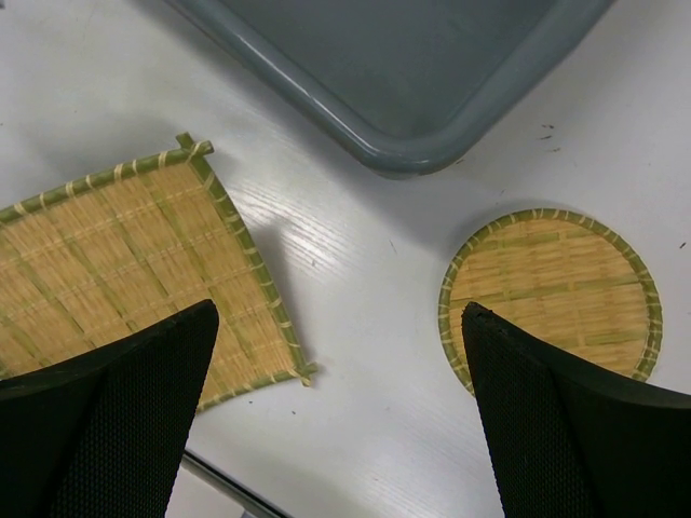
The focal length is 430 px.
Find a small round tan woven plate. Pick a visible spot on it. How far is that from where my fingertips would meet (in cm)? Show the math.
Where the fingertips would meet: at (338, 310), depth ≈ 14.9 cm
Small round tan woven plate: at (547, 269), depth ≈ 35.3 cm
Forward = object depth − fingertip depth = 35.3 − 14.9 = 20.4 cm
Right of the fingertips ≈ 16.7 cm
Down from the fingertips ≈ -0.8 cm
Total distance = √(forward² + right² + down²) = √(20.4² + 16.7² + (-0.8)²) = 26.4 cm
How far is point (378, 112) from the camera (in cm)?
38.4
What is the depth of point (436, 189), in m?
0.378
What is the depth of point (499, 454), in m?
0.111
